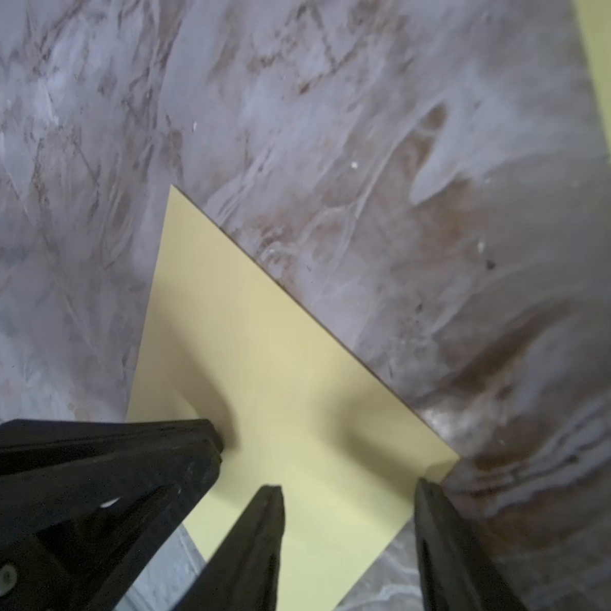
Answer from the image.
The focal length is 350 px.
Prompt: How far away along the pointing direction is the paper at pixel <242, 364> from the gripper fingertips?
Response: 48 millimeters

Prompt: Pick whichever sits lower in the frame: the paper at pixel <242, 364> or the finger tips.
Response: the finger tips

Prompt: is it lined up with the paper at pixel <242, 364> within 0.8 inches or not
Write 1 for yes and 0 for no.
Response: 0

